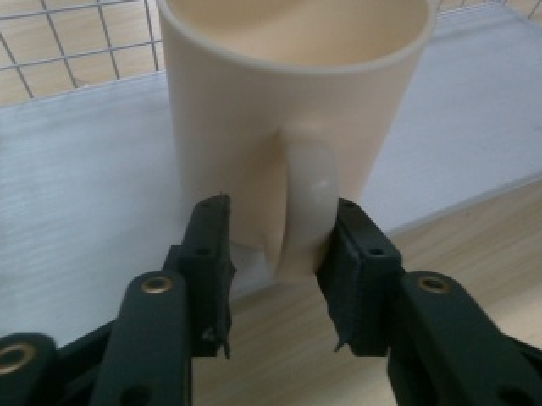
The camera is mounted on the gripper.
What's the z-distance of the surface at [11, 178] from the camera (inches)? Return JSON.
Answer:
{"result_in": 6.6}
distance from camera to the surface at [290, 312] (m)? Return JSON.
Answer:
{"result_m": 0.162}
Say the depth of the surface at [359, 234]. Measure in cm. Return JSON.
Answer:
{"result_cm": 8.5}
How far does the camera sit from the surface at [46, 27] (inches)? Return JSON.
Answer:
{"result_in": 10.6}
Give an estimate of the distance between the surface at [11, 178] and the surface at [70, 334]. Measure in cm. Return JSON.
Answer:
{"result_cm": 8.8}
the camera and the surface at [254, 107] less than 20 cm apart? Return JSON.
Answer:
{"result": true}
